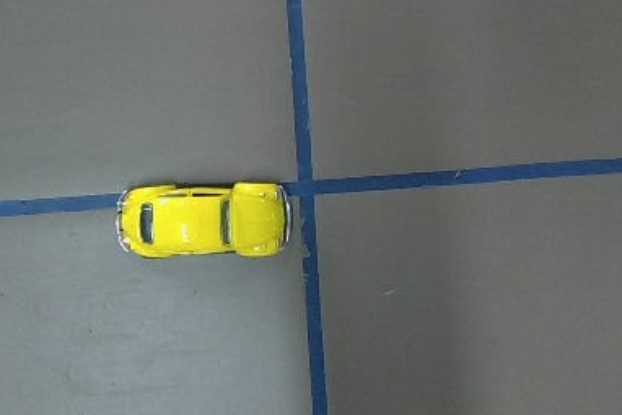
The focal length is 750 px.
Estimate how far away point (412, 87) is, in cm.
50.2
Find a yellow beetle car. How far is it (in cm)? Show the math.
Position in the image: (243, 218)
Endpoints: (117, 221), (290, 219)
Size in the image = sqrt((290 - 117)^2 + (221 - 219)^2) = 173 px
Physical size: about 11.1 cm
Distance from the camera = focal length * physical size / size in the image = 750 * 11.1 / 173 = 48.1 cm
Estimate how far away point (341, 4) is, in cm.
50.1
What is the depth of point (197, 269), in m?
0.508
